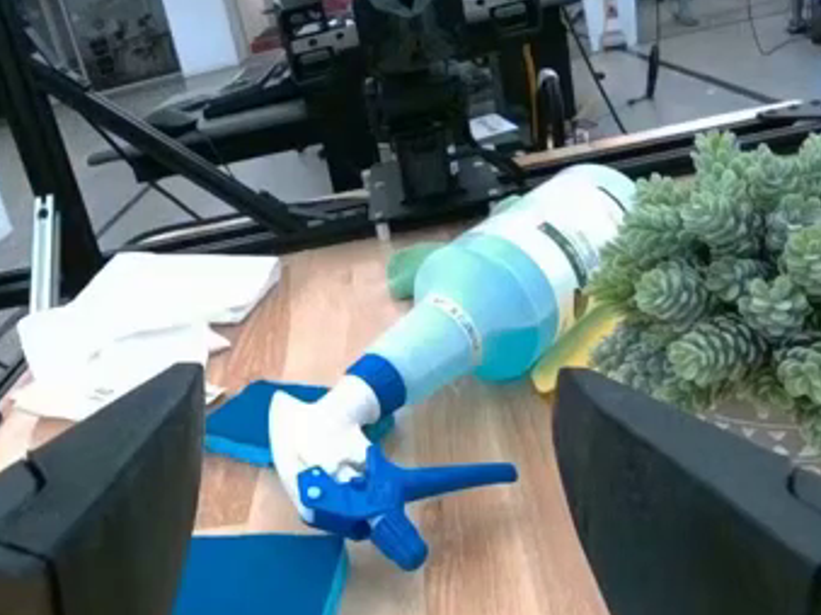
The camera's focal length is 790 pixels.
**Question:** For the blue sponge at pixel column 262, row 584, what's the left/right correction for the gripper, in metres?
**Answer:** Close to 0.030 m left.

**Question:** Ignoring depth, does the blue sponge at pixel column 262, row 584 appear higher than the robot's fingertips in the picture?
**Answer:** No.

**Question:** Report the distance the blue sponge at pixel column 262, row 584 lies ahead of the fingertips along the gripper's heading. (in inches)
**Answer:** Around 6.8 in to go.

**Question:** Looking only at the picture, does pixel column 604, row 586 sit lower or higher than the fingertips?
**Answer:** Pixel column 604, row 586 is lower in the picture.

